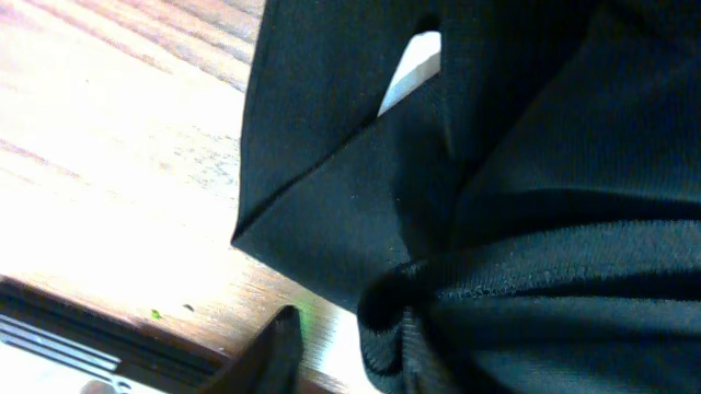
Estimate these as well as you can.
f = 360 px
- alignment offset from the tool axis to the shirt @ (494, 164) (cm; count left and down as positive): -4.5, -3.3
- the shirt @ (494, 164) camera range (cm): 11.0
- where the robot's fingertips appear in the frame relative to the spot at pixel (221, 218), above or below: below
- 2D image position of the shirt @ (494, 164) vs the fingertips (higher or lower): higher
